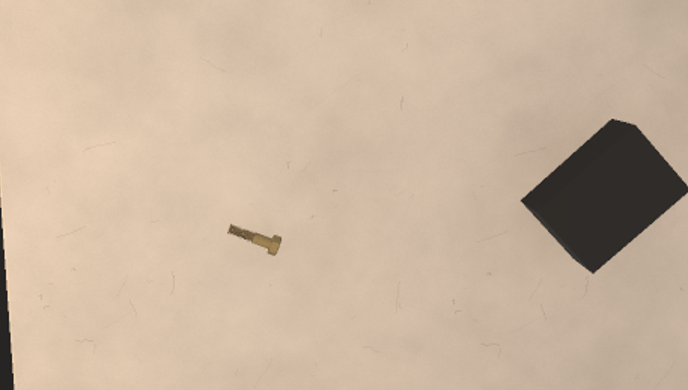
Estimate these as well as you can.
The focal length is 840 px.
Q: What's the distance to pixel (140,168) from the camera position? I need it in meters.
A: 0.423 meters
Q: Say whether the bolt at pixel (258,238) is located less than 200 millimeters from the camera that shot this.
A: No
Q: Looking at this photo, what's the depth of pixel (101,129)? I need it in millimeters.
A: 418 millimeters
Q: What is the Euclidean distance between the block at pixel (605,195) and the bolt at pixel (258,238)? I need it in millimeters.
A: 172 millimeters
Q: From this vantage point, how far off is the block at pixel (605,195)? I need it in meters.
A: 0.414 meters
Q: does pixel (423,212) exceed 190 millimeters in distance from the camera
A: Yes
